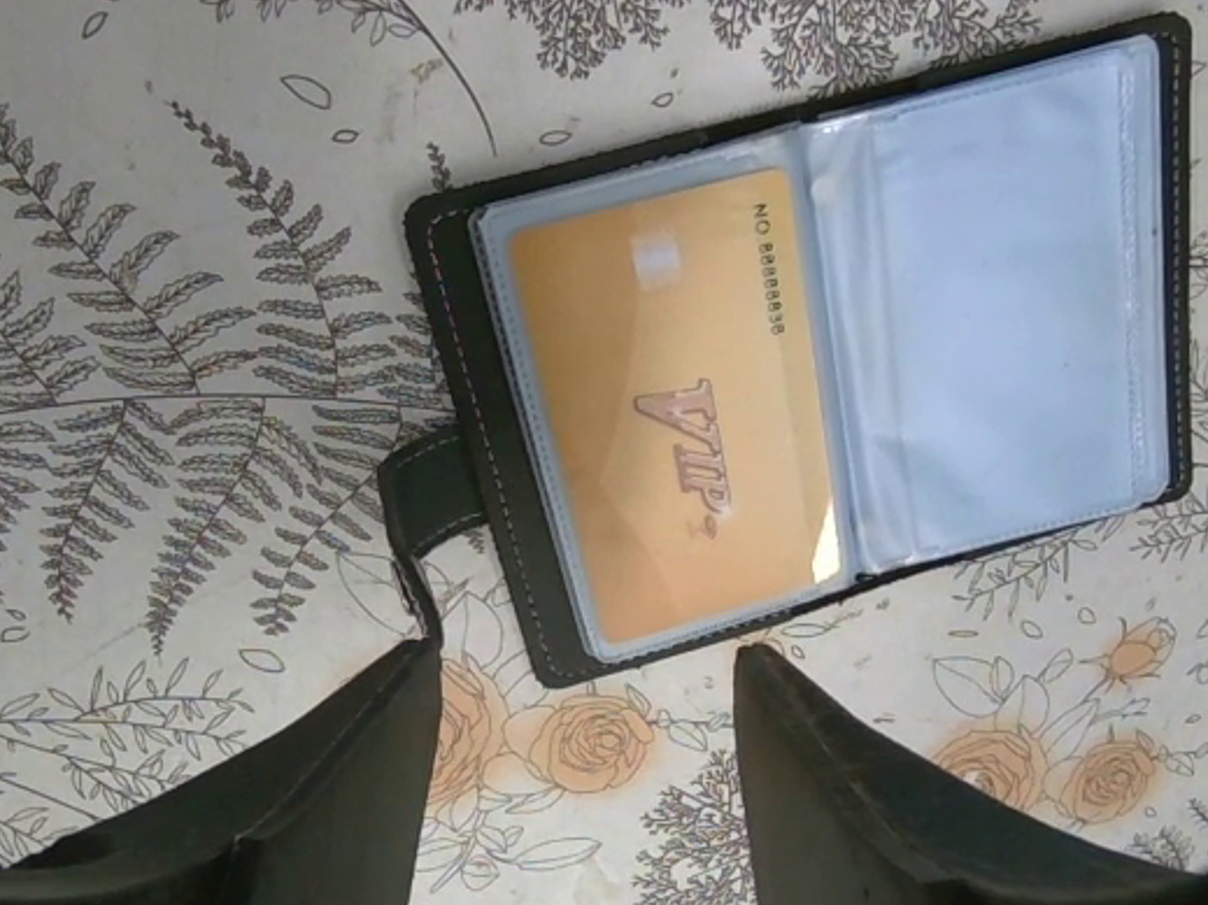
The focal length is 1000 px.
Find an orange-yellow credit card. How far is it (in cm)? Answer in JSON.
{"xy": [657, 280], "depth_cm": 18.7}
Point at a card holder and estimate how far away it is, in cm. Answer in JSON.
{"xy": [806, 322], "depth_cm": 19.6}
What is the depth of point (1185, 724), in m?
0.269
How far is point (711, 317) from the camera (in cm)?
19.1
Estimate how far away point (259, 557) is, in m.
0.197
